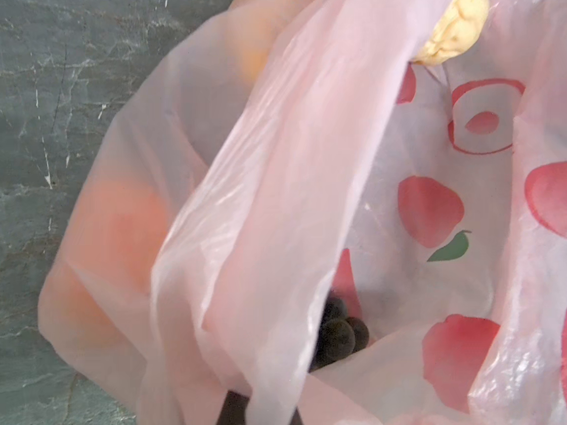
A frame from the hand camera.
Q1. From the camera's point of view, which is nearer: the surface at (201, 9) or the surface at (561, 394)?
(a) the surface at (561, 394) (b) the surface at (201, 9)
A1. (a) the surface at (561, 394)

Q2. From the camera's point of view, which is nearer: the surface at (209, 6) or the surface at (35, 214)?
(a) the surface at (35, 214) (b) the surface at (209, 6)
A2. (a) the surface at (35, 214)

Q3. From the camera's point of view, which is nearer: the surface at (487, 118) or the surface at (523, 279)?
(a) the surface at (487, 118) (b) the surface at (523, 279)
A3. (b) the surface at (523, 279)

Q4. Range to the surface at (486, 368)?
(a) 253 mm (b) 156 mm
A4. (b) 156 mm

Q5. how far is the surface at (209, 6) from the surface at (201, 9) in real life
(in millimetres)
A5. 6 mm

